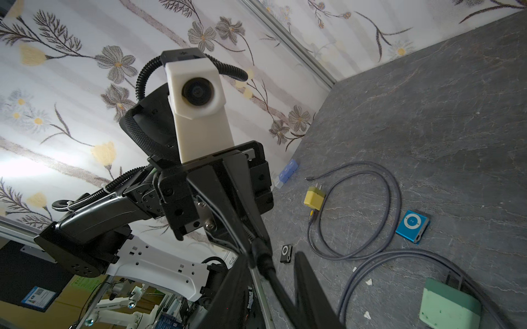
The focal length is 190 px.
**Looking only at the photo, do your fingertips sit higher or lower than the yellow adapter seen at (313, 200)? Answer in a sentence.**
In the photo, the fingertips appear lower than the yellow adapter seen at (313, 200).

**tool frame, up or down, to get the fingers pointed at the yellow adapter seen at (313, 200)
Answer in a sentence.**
Move the gripper down.

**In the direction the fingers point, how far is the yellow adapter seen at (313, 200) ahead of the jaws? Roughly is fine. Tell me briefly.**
About 0.31 metres along the axis.

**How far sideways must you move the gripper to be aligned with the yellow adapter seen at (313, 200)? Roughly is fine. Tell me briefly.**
Estimate: 0.11 metres to the right.

